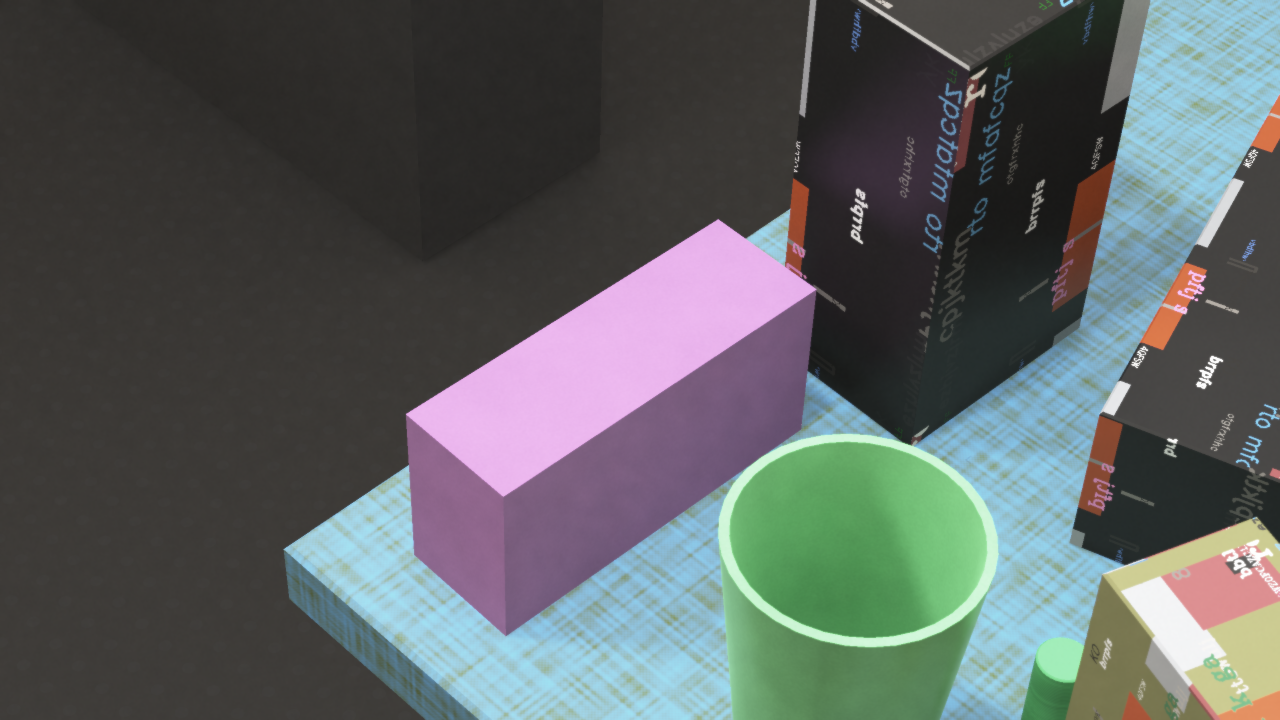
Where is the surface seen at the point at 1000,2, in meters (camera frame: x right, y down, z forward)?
(0.111, -0.110, 0.753)

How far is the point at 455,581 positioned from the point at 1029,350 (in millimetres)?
227

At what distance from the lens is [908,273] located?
2.627 feet

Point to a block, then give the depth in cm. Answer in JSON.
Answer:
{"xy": [608, 424], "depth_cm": 76.0}

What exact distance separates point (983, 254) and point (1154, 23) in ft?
0.871

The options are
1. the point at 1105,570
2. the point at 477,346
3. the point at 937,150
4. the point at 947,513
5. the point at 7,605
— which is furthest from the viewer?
the point at 477,346

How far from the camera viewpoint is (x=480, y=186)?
2.046 m

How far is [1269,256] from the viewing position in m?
0.828

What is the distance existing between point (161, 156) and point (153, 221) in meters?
0.085

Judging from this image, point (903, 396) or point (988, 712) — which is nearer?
point (988, 712)

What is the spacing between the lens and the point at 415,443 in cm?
76.6

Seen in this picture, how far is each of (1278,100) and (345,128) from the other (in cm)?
123.7

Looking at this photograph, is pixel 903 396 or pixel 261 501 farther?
pixel 261 501

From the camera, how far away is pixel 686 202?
6.924 feet

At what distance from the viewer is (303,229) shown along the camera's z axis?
2.072m

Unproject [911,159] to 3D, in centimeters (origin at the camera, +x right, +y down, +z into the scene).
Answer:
(8.6, -6.3, 77.1)

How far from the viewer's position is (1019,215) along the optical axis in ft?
2.648

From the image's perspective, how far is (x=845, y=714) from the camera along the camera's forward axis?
2.202ft
